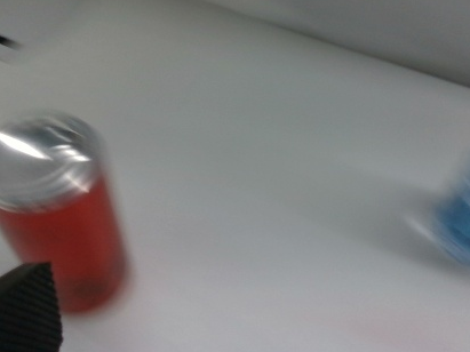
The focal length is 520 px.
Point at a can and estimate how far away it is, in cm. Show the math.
Position in the image: (34, 158)
Endpoints: (9, 242), (105, 174)
Size in pixels = √((105 - 9)² + (242 - 174)²) = 118 px
Actual size ≈ 5.8 cm
Distance = focal length · actual size / size in pixels = 520 · 5.8 / 118 = 25.6 cm
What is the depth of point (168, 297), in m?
0.34
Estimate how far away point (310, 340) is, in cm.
33.5
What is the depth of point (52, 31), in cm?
49.3
